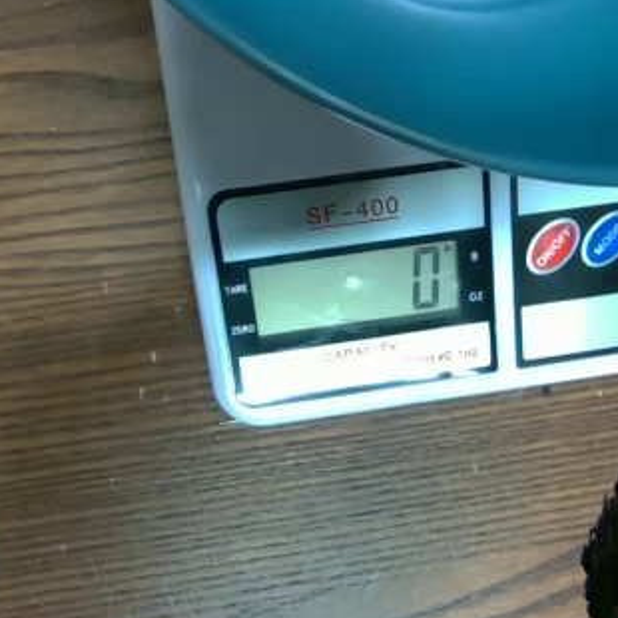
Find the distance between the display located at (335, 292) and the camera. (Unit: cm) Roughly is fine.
16

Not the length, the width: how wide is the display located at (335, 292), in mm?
18

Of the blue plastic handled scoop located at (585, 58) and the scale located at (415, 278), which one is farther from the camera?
scale

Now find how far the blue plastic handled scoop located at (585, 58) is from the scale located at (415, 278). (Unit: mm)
61

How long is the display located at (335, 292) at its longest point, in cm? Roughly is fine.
5

